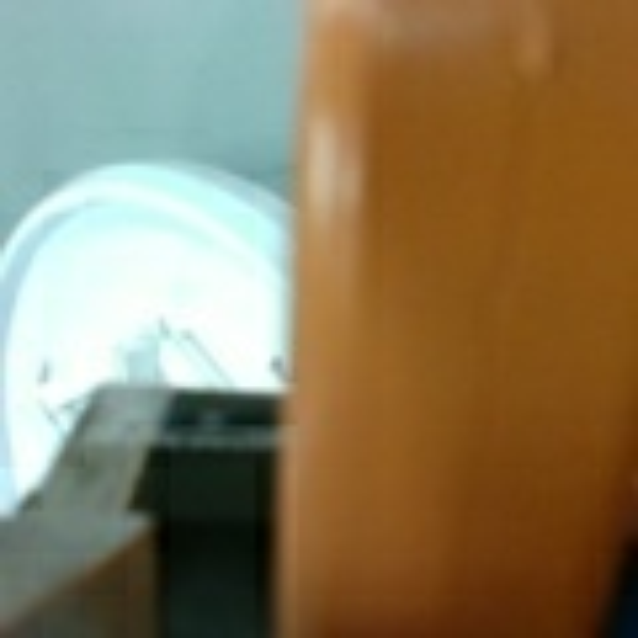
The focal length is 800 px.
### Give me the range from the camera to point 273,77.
31.0cm

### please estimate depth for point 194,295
23.1cm

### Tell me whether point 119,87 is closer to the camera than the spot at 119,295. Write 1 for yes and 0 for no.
0

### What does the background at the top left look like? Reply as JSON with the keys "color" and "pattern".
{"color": "pale blue-gray", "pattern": "plain"}

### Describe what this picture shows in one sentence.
A blurry close view shows a large orange-brown panel on the right, with a rounded white object and a dark, angular object with grayish-brown edges on the left, against a pale blue-gray background.

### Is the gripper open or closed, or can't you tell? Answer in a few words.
Can't tell from this view.

